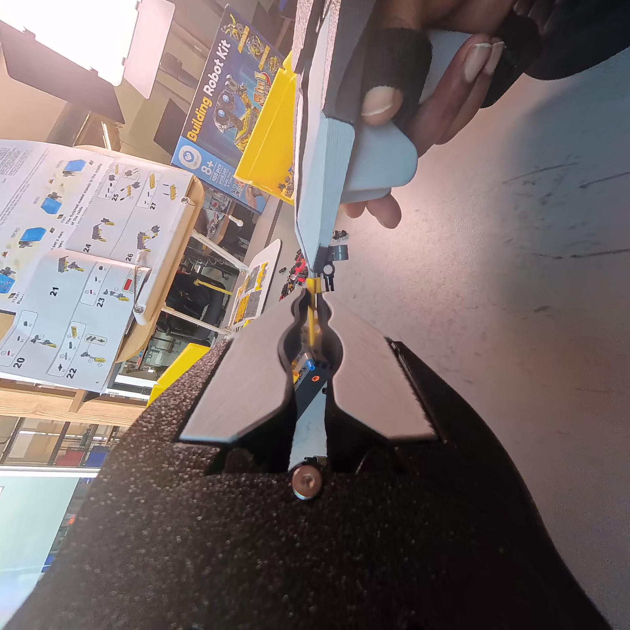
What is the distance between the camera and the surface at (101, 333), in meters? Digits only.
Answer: 0.352
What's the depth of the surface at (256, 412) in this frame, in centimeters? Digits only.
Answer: 6.9
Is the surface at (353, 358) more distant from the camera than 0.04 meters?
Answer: yes
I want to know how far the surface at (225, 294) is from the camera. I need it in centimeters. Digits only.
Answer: 242.8
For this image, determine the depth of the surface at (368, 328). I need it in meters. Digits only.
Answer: 0.102
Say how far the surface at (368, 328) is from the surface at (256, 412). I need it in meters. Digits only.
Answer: 0.052
